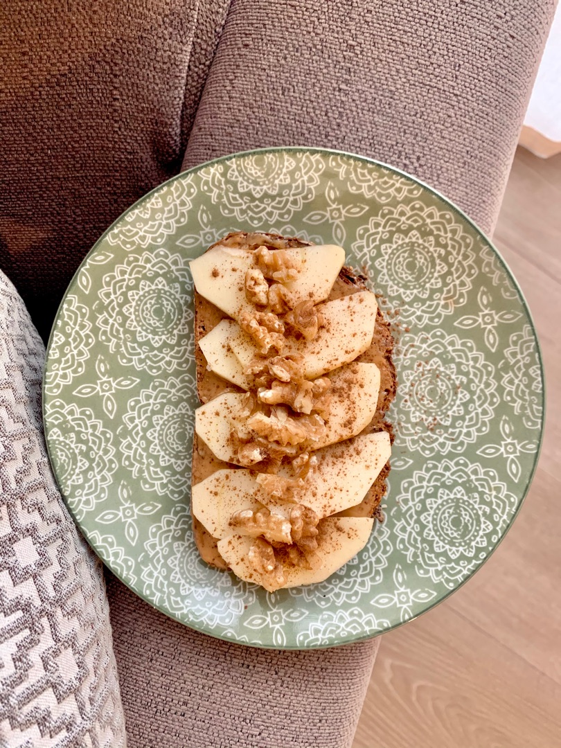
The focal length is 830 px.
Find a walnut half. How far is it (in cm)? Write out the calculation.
Position in the image: (262, 525)
Endpoints: (231, 517), (290, 532)
Size in pixels = √((290 - 231)² + (532 - 517)²) = 61 px
Physical size ≈ 2.3 cm
Depth = focal length · physical size / size in pixels = 830 · 2.3 / 61 = 31.3 cm
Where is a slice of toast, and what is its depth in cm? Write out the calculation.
Position in the image: (218, 384)
Endpoints: (224, 567), (308, 244)
Size in pixels = √((308 - 224)² + (567 - 244)²) = 334 px
Physical size ≈ 13.7 cm
Depth = focal length · physical size / size in pixels = 830 · 13.7 / 334 = 34.0 cm
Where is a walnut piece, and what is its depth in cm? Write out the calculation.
Position in the image: (287, 426)
Endpoints: (245, 422), (325, 430)
Size in pixels = √((325 - 245)² + (430 - 422)²) = 80 px
Physical size ≈ 3.0 cm
Depth = focal length · physical size / size in pixels = 830 · 3.0 / 80 = 31.1 cm
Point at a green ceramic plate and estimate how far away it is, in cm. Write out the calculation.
Position in the image: (429, 413)
Endpoints: (47, 391), (541, 395)
Size in pixels = √((541 - 47)² + (395 - 391)²) = 494 px
Physical size ≈ 20.1 cm
Depth = focal length · physical size / size in pixels = 830 · 20.1 / 494 = 33.8 cm
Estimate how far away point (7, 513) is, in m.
0.289
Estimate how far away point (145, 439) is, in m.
0.344
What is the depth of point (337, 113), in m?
0.329
